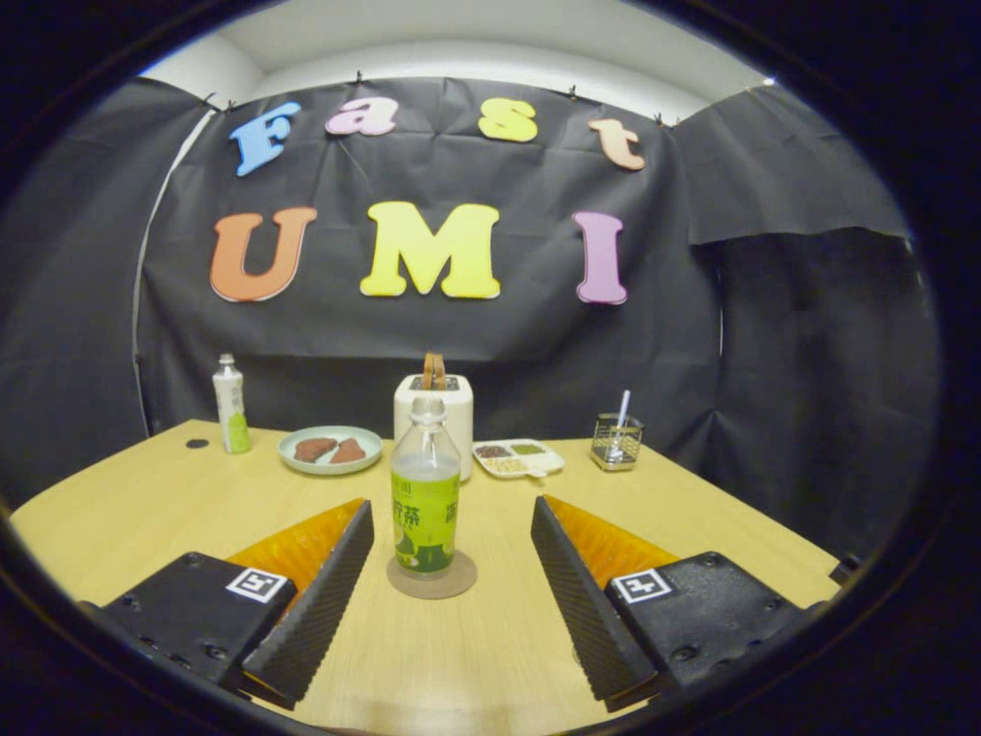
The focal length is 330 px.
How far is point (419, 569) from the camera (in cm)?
26.0
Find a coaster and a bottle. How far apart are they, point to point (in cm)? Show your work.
Coaster: at (432, 577), depth ≈ 26.5 cm
Bottle: at (425, 491), depth ≈ 24.5 cm
Offset in the image plane ≈ 12.3 cm
Depth offset = 26.5 − 24.5 = 2.0 cm
Distance = √(offset in the image plane² + depth offset²) = √(12.3² + 2.0²) = 12.5 cm
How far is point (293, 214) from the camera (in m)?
0.679
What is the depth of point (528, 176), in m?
0.741
